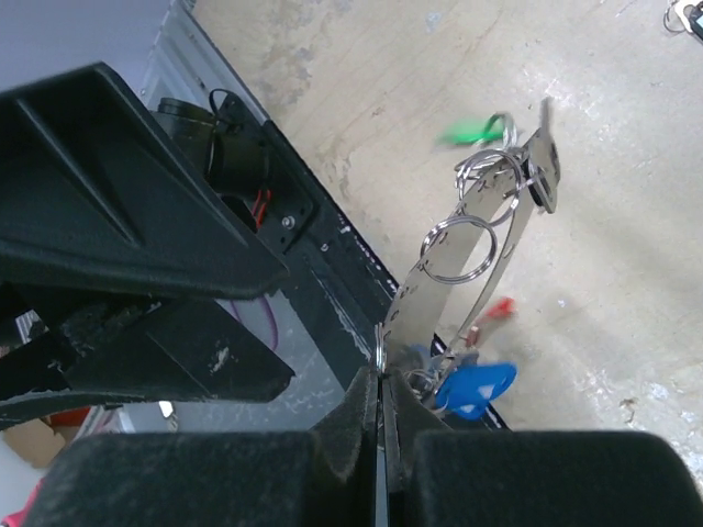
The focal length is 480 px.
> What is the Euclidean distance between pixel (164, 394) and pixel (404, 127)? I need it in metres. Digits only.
0.316
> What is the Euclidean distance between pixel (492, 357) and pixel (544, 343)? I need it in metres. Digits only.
0.043
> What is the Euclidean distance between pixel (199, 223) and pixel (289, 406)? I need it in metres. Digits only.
0.417
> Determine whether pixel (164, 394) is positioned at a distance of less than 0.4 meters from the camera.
Yes
